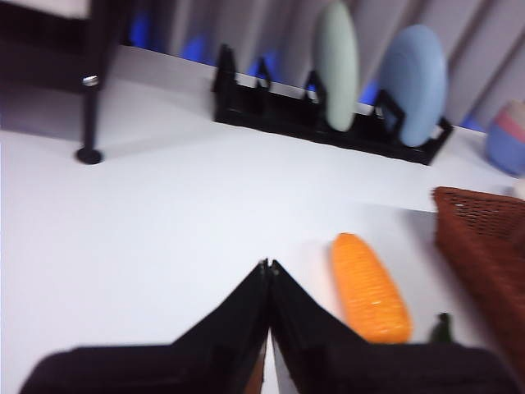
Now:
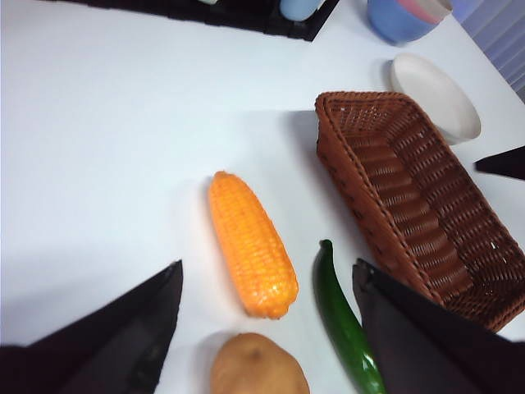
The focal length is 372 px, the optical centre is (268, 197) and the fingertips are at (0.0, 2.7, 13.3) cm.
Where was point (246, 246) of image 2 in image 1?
[362, 282]
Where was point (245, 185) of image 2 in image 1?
[365, 241]
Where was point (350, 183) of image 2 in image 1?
[471, 266]
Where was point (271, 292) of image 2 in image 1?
[386, 322]
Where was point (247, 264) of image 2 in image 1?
[362, 296]
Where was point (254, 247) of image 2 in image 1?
[370, 282]
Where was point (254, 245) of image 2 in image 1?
[370, 281]
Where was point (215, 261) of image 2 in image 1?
[333, 301]
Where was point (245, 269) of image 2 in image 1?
[360, 300]
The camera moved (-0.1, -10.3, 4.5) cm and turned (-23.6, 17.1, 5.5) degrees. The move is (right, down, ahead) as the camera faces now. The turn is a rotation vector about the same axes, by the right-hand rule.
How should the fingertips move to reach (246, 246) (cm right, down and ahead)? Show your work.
Same point in image 1: (362, 282)
Lens distortion: small
Corrected for the turn = (362, 282) rotated by (23.6, -17.1, -5.5) degrees = (248, 122)
Shift in y = 122 − 246 = -124 px
Pixels from centre = 122 − 197 = -75 px
Depth = (focal length × move down − pixels from centre × move ahead) ÷ shift = (372 × (-10.3) − (-75) × 4.5) ÷ (-124) = (-3831.6 − (-337.5)) ÷ (-124) = -3494.1 ÷ (-124) = 28.2 cm
Right of the camera = (x − centre x) × depth ÷ focal length = (246 − 268) × 28.2 ÷ 372 = -1.7 cm
Down from the camera = (y − centre y) × depth ÷ focal length = (246 − 197) × 28.2 ÷ 372 = 3.7 cm
From the fingertips = (right, down, depth) − fingertips = (-1.7, 3.7, 28.2) − (0.0, 2.7, 13.3) = (-1.7, 1.0, 14.9) cm
Between the fingers? no
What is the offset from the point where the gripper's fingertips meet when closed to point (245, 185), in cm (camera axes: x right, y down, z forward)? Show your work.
Same point in image 1: (365, 241)
Lens distortion: small
Corrected for the turn = (365, 241) rotated by (23.6, -17.1, -5.5) degrees = (248, 80)
Shift in y = 80 − 185 = -105 px
Pixels from centre = 80 − 197 = -117 px
Depth = (focal length × move down − pixels from centre × move ahead) ÷ shift = (372 × (-10.3) − (-117) × 4.5) ÷ (-105) = (-3831.6 − (-526.5)) ÷ (-105) = -3305.1 ÷ (-105) = 31.5 cm
Right of the camera = (x − centre x) × depth ÷ focal length = (245 − 268) × 31.5 ÷ 372 = -1.9 cm
Down from the camera = (y − centre y) × depth ÷ focal length = (185 − 197) × 31.5 ÷ 372 = -1.0 cm
From the fingertips = (right, down, depth) − fingertips = (-1.9, -1.0, 31.5) − (0.0, 2.7, 13.3) = (-1.9, -3.7, 18.2) cm
Between the fingers? no
